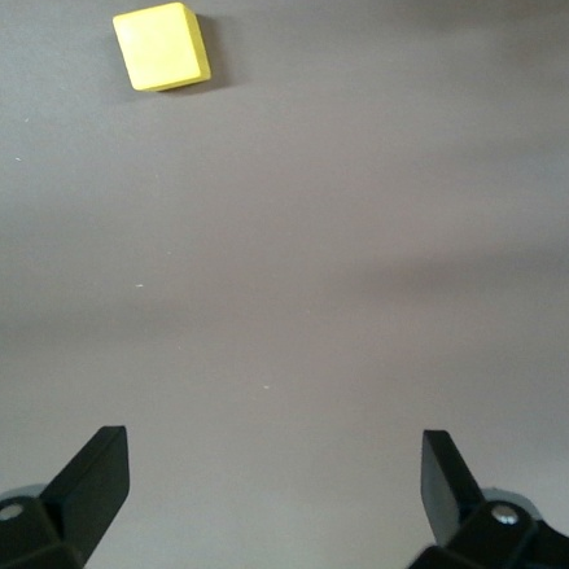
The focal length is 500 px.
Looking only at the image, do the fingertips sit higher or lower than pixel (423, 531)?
Higher
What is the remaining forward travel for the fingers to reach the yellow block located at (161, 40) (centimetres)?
19.5
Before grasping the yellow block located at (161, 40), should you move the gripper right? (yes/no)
No
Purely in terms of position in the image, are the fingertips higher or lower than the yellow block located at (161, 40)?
Lower
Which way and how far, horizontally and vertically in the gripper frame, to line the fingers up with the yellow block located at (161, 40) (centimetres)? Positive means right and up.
[-8.9, 18.6]
